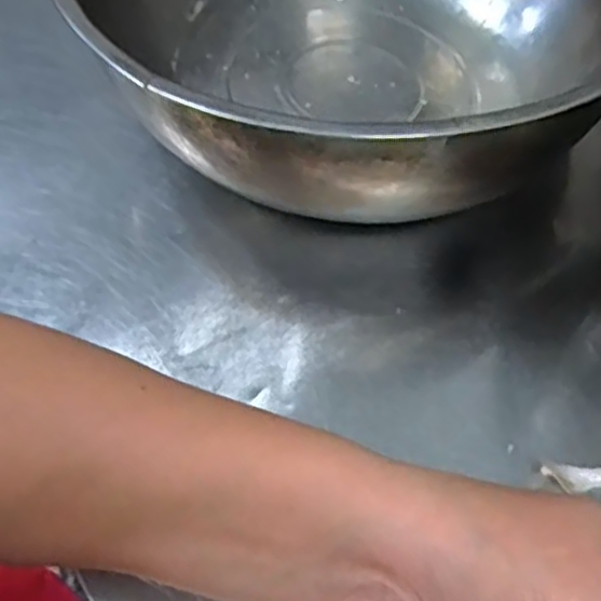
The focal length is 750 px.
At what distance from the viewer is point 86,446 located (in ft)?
0.753

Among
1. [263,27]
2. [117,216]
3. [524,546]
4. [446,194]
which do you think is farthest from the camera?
[263,27]

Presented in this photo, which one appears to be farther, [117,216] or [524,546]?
[117,216]

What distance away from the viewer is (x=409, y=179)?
294mm

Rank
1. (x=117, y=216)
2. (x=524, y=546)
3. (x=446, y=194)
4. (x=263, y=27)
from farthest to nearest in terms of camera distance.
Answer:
1. (x=263, y=27)
2. (x=117, y=216)
3. (x=446, y=194)
4. (x=524, y=546)

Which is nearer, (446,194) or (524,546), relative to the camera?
(524,546)

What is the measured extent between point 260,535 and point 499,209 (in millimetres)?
231

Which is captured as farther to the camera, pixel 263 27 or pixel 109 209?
pixel 263 27

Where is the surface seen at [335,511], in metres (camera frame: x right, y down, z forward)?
(0.010, 0.059, 0.207)

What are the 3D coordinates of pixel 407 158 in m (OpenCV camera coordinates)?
(0.041, -0.054, 0.283)

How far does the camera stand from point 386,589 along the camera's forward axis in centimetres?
20.5

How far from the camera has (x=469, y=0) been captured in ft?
1.498

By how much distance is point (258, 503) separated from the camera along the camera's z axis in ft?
0.713

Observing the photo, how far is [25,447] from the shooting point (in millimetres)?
231

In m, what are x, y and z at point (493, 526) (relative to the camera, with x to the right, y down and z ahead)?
(0.051, 0.059, 0.192)

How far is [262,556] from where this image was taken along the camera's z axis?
0.220 m

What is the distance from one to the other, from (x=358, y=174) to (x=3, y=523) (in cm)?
17.5

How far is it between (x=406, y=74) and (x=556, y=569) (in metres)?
0.325

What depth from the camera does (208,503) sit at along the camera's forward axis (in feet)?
0.732

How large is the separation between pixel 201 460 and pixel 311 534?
1.58 inches

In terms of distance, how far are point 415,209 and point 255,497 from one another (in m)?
0.160

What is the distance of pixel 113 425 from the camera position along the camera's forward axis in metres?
0.232

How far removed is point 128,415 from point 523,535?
0.400 ft
